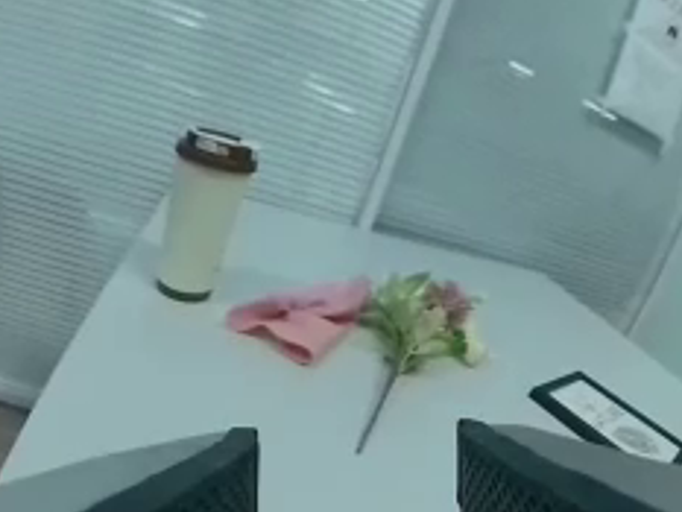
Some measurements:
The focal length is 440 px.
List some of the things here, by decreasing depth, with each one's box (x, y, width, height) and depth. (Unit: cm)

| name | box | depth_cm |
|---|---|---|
| pink cloth | [225, 278, 147, 88] | 48.8 |
| coffee cup | [155, 126, 103, 175] | 42.7 |

